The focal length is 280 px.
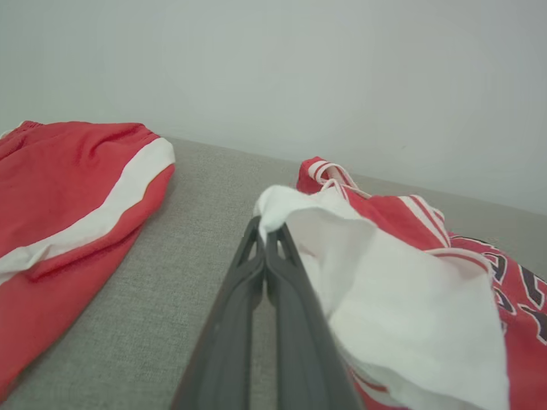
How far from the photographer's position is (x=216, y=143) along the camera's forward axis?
22.36 inches

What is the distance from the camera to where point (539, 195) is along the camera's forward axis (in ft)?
1.862

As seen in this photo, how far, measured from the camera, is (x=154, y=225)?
0.762 feet

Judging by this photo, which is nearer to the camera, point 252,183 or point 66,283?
point 66,283

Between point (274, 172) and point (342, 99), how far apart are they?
250 millimetres

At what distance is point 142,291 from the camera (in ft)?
0.603

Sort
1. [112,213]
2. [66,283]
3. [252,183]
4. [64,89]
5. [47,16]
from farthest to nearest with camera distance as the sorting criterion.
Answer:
[64,89] > [47,16] > [252,183] > [112,213] > [66,283]

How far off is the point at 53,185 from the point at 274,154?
0.402m

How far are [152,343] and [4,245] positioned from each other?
0.123m

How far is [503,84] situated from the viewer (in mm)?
462

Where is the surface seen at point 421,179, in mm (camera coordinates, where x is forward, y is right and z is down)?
(573, 306, -52)

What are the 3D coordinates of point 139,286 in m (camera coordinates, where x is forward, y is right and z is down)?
(0.187, -0.095, 0.058)

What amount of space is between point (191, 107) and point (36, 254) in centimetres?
41.9

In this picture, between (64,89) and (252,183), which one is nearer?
(252,183)

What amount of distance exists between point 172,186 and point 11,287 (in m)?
0.156

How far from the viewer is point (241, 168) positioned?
334mm

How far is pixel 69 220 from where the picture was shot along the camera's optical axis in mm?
210

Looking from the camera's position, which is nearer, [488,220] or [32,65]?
[488,220]

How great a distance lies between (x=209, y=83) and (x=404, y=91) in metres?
0.343

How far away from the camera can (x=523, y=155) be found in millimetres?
524

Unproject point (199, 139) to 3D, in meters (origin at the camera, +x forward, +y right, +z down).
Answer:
(0.567, -0.151, -0.135)

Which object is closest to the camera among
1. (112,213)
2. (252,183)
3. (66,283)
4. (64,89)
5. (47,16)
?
(66,283)

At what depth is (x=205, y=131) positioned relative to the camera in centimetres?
55.6
